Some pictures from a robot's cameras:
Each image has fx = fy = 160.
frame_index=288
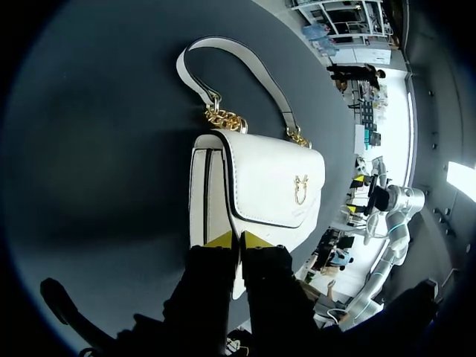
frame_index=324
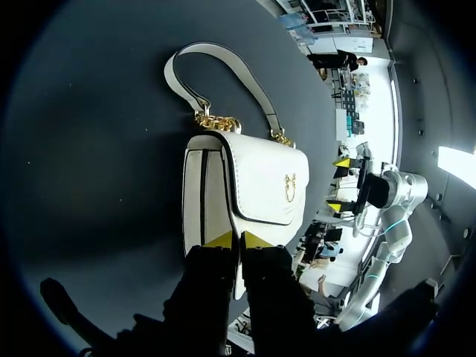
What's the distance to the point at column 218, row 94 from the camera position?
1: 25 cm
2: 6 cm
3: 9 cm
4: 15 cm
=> 4: 15 cm
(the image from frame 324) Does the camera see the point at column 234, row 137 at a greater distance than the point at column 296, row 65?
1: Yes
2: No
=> 2: No
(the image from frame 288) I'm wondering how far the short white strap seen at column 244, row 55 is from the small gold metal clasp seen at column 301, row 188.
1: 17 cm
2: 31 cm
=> 1: 17 cm
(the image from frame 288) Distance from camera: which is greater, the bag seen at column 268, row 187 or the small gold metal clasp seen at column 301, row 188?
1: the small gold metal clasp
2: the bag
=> 1: the small gold metal clasp
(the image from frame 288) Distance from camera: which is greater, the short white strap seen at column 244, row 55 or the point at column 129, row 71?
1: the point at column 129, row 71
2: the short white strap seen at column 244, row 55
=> 2: the short white strap seen at column 244, row 55
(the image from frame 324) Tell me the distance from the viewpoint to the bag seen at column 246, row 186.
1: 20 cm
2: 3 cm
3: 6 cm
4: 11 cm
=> 4: 11 cm
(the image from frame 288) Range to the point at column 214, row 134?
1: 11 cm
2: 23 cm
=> 1: 11 cm
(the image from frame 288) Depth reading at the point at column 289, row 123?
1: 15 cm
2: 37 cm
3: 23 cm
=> 3: 23 cm
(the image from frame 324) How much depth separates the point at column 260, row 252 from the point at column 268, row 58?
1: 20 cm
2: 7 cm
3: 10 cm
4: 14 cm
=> 4: 14 cm
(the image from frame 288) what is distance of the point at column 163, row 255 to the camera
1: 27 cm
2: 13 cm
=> 2: 13 cm
